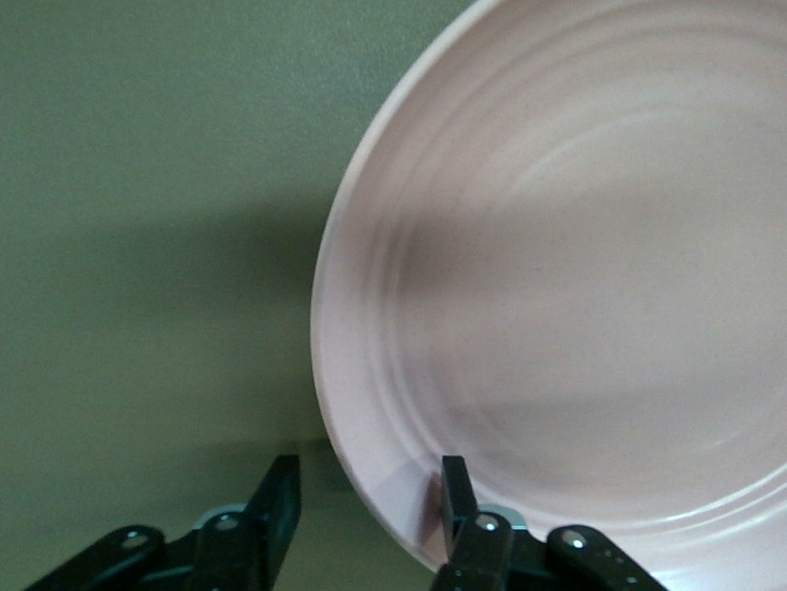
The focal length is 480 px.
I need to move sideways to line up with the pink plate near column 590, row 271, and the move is 0.067 metres right.
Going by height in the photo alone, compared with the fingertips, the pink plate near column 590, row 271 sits higher.
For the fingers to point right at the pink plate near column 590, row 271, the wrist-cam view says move up.
